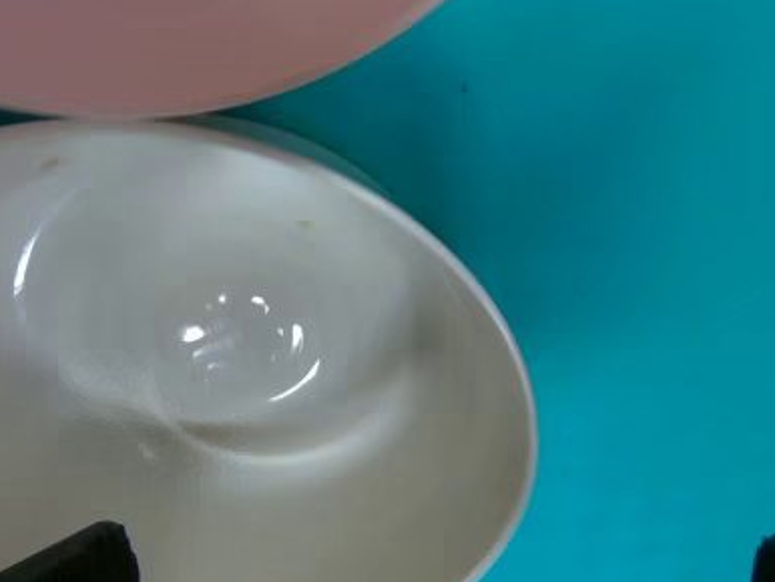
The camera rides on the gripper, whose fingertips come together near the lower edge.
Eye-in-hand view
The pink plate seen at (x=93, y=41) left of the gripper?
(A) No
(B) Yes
B

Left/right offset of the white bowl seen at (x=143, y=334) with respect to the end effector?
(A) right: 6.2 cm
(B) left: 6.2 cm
B

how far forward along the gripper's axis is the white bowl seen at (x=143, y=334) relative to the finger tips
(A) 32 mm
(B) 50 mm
B

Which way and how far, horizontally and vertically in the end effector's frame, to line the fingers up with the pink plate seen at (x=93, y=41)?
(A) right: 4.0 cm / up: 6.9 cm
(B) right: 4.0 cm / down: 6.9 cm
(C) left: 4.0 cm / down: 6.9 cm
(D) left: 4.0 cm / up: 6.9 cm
D

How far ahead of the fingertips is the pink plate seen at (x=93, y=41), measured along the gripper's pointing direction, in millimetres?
12 mm

